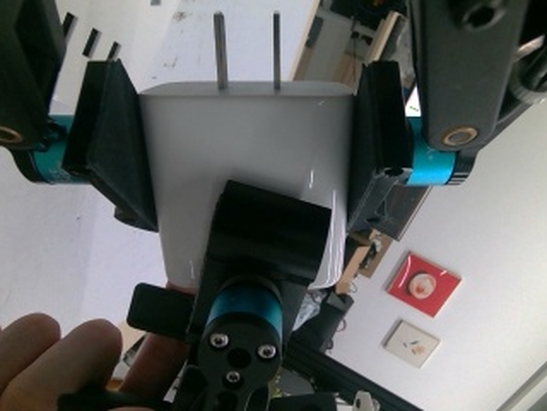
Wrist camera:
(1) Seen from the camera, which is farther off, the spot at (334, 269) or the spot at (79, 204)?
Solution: Looks like the spot at (79, 204).
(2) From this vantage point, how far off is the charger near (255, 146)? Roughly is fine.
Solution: 0.1 meters from the camera.
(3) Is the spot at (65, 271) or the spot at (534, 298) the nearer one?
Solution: The spot at (65, 271) is closest.
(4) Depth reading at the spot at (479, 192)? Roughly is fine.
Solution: The camera is 3.0 meters from the spot at (479, 192).
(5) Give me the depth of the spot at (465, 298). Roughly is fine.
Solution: Somewhere near 3.3 meters.
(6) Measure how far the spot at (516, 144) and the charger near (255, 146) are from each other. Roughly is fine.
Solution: I get 3.4 meters.
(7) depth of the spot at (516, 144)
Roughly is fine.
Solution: Looks like 2.8 meters.
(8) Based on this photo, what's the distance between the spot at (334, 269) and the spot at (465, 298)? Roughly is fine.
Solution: That's roughly 3.7 meters.
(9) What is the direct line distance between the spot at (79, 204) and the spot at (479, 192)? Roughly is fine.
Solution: Looks like 3.3 meters.
